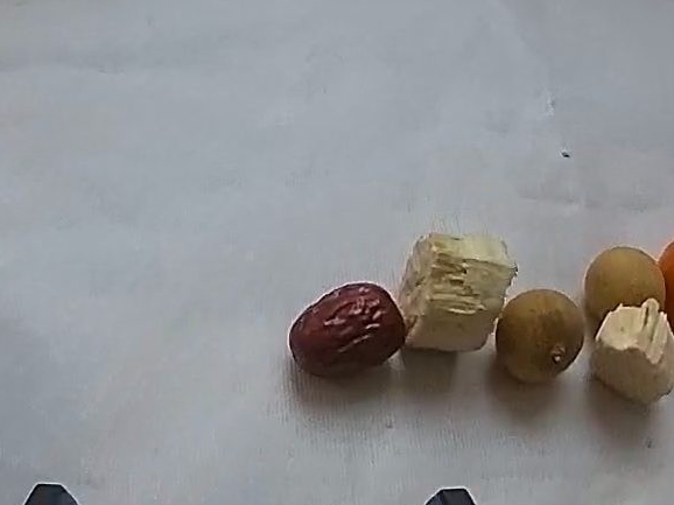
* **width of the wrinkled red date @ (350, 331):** 0.028 metres
